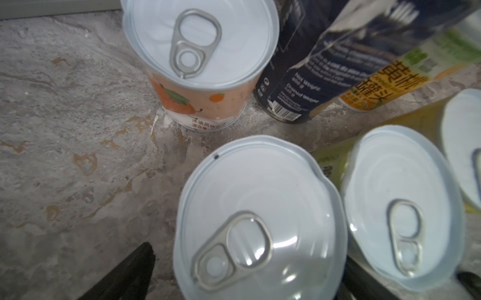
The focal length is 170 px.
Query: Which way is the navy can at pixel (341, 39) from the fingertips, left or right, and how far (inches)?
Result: right 1.7
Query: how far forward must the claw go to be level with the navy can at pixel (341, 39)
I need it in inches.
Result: 0.7
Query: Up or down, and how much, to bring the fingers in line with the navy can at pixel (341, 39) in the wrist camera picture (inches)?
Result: up 3.8
